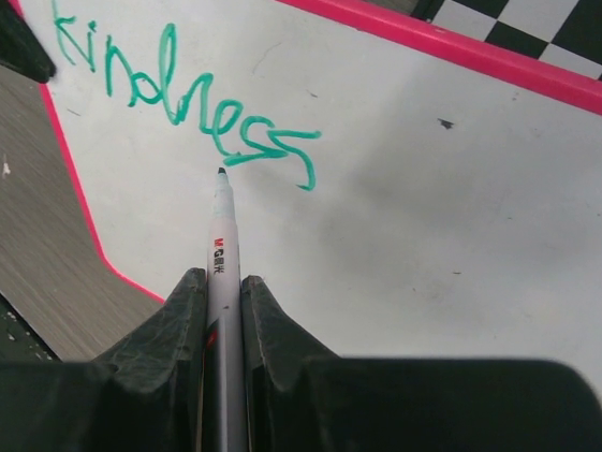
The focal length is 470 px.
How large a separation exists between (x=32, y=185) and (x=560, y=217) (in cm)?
42.6

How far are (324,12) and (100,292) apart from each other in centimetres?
35.0

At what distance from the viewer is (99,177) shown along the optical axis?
0.871 ft

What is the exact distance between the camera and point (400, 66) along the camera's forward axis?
14.0cm

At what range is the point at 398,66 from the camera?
0.459ft

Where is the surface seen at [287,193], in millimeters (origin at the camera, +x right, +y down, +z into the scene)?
(-7, -14, 201)

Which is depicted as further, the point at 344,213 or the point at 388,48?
the point at 344,213

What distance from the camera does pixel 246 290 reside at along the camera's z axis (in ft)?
0.402

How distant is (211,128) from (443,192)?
0.308ft

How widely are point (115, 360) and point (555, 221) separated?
0.457 feet

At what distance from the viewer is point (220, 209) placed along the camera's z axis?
0.158 metres

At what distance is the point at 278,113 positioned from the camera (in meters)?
0.171

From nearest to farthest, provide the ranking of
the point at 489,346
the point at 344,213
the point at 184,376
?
the point at 184,376, the point at 344,213, the point at 489,346

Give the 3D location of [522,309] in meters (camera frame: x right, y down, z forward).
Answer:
(0.084, 0.032, 0.192)

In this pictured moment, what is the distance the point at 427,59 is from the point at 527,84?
26 mm

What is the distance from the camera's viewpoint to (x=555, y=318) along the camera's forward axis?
0.614 ft

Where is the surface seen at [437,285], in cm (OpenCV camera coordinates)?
(5.6, 2.5, 20.3)

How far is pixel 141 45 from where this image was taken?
17.5 centimetres

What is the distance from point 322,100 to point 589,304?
11.7 centimetres

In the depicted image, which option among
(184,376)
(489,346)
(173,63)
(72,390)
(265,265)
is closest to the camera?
(72,390)

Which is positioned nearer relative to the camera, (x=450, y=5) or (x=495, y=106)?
(x=495, y=106)

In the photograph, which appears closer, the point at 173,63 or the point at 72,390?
the point at 72,390

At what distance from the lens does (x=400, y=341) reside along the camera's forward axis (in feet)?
0.805
